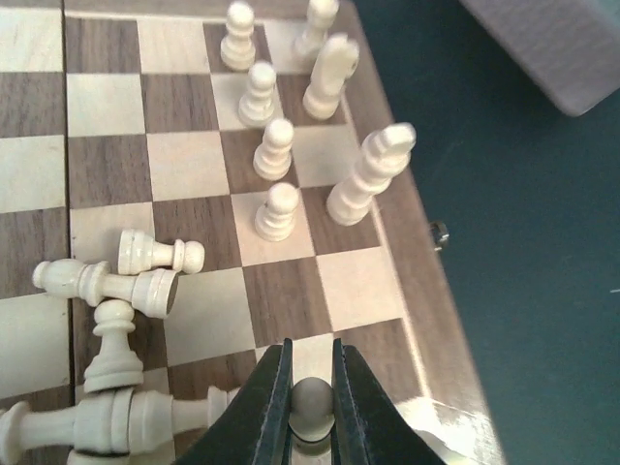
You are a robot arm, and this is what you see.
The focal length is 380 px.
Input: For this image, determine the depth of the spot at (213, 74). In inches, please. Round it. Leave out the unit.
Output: 7
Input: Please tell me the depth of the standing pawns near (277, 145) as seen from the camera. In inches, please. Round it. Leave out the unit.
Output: 6
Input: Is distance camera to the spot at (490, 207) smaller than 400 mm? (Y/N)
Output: Y
